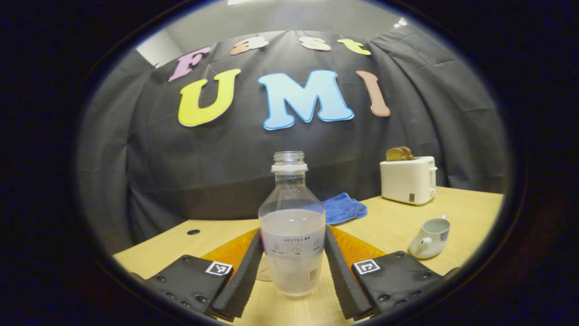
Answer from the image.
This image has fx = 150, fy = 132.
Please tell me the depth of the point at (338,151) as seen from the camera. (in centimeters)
Close to 60 centimeters.

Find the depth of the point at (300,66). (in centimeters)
Looks like 60 centimeters.

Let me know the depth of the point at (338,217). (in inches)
Depth: 17 inches.

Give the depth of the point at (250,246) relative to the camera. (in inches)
4 inches, roughly.

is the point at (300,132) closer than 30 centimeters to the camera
no

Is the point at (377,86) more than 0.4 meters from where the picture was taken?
yes

